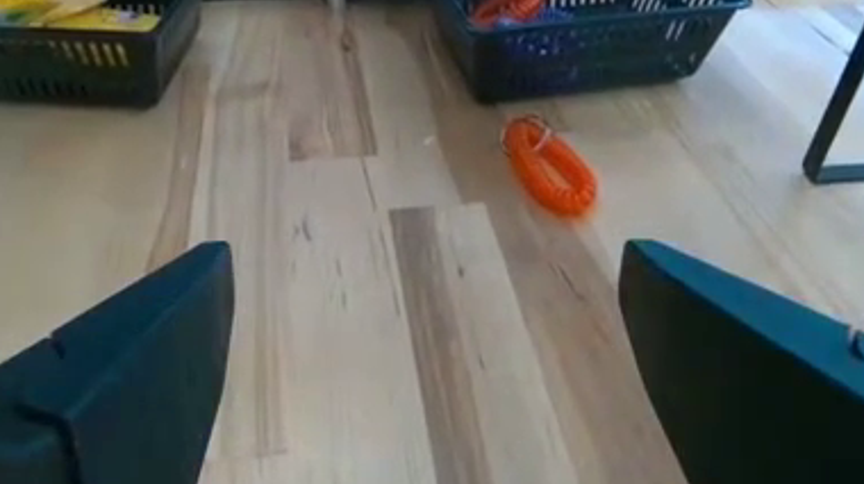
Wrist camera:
The sideways correction needed to align the end effector with the orange coil seen at (555, 176) is 76 mm to the right.
The sideways correction needed to align the end effector with the basket seen at (608, 46) is 111 mm to the right.
Counting only the direction the gripper points, the orange coil seen at (555, 176) is ahead of the jaw tips by 226 mm.
